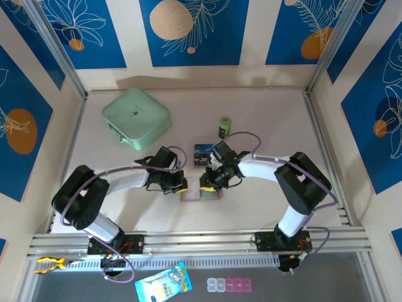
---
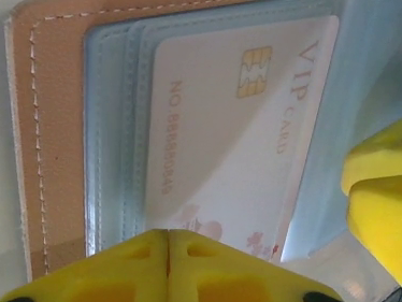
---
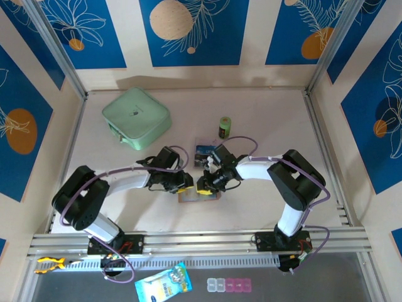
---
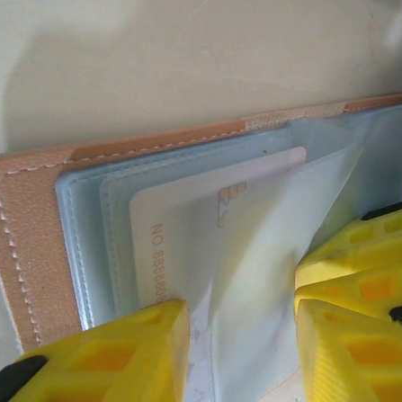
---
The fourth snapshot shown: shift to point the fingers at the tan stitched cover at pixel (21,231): Left 2 inches / up 1 inch.
